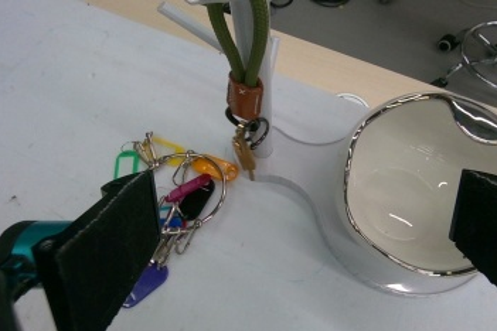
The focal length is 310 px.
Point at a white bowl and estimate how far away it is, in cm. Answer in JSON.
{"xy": [431, 135], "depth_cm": 24.6}
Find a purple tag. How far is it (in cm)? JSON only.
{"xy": [153, 276], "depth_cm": 26.5}
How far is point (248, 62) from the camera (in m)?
0.167
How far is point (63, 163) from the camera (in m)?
0.311
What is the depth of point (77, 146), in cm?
31.8
